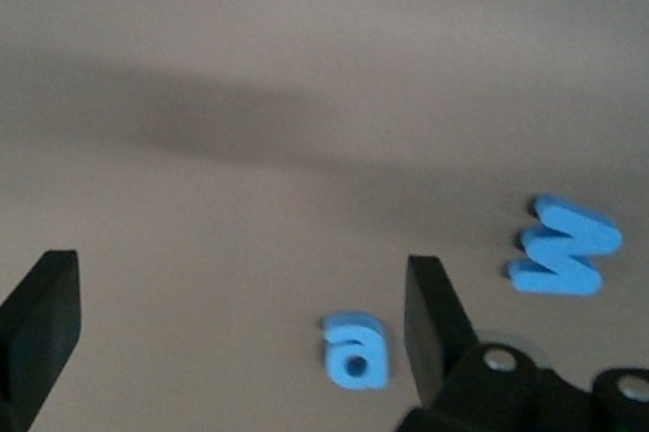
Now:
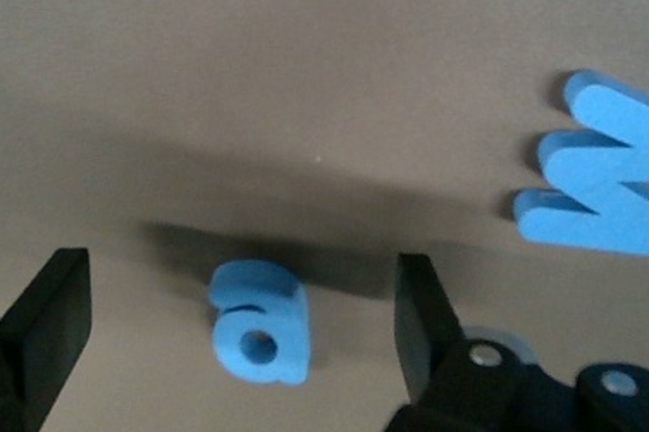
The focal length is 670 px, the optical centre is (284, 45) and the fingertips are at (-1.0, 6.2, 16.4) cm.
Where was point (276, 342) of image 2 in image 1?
[368, 363]
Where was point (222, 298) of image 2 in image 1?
[334, 337]
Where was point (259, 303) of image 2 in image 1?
[358, 339]
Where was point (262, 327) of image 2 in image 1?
[359, 354]
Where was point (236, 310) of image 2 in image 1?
[343, 344]
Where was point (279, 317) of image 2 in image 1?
[372, 347]
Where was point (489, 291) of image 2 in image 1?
[497, 320]
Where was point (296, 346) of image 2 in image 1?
[382, 365]
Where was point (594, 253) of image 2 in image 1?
[557, 296]
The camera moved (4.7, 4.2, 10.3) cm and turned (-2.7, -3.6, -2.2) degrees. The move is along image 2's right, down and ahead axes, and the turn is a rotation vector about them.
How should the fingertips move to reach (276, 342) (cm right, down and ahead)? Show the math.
In image 1: (368, 363)
Lens distortion: small
Corrected for the turn = (368, 363) rotated by (2.7, 3.6, 2.2) degrees = (397, 332)
Disparity in x = 397 - 276 = 121 px
Pixels from centre = 397 - 284 = 113 px
Depth = (focal length * move right - pixels from centre * move ahead) / disparity = (670 * 4.7 - 113 * 10.3) / 121 = (3149 - 1163.9) / 121 = 1985.1 / 121 = 16.4 cm
Right of the camera = (x - centre x) * depth / focal length = (276 - 284) * 16.4 / 670 = -0.2 cm
Down from the camera = (y - centre y) * depth / focal length = (342 - 45) * 16.4 / 670 = 7.3 cm
From the fingertips = (right, down, depth) - fingertips = (-0.2, 7.3, 16.4) - (-1.0, 6.2, 16.4) = (0.8, 1.1, 0.0) cm
Would the fingertips close on that exact spot? maybe
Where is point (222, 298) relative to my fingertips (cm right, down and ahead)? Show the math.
In image 1: (334, 337)
Lens distortion: small
Corrected for the turn = (334, 337) rotated by (2.7, 3.6, 2.2) degrees = (365, 304)
Disparity in x = 365 - 222 = 143 px
Pixels from centre = 365 - 284 = 81 px
Depth = (focal length * move right - pixels from centre * move ahead) / disparity = (670 * 4.7 - 81 * 10.3) / 143 = (3149 - 834.3) / 143 = 2314.7 / 143 = 16.2 cm
Right of the camera = (x - centre x) * depth / focal length = (222 - 284) * 16.2 / 670 = -1.5 cm
Down from the camera = (y - centre y) * depth / focal length = (298 - 45) * 16.2 / 670 = 6.1 cm
From the fingertips = (right, down, depth) - fingertips = (-1.5, 6.1, 16.2) - (-1.0, 6.2, 16.4) = (-0.5, -0.1, -0.2) cm
Would the fingertips close on that exact spot? yes
